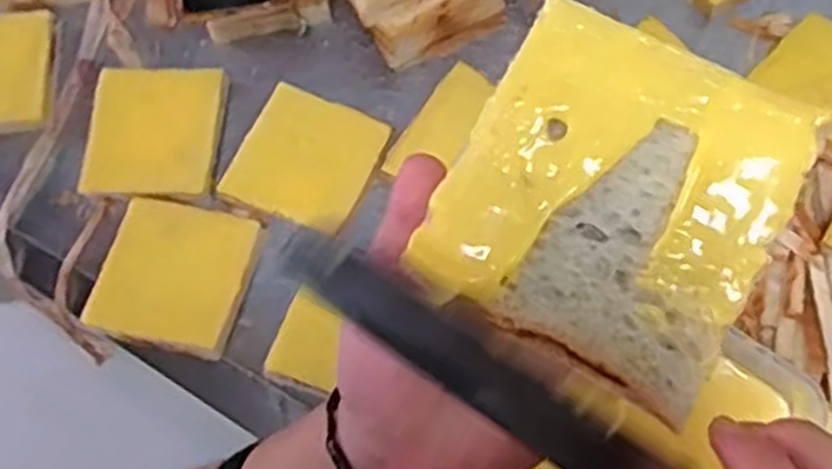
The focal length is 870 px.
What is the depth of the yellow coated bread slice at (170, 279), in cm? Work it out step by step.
Opposite edges: (195, 207), (148, 344)
Physical size: about 11.1 cm
Apparent size = sqrt((195 - 148)^2 + (344 - 207)^2) = 145 px
Depth = focal length * physical size / apparent size = 870 * 11.1 / 145 = 66.6 cm
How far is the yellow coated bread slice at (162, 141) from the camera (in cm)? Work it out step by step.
Opposite edges: (88, 133), (221, 133)
Physical size: about 11.0 cm
Apparent size = 221 - 88 = 133 px
Depth = focal length * physical size / apparent size = 870 * 11.0 / 133 = 72.0 cm
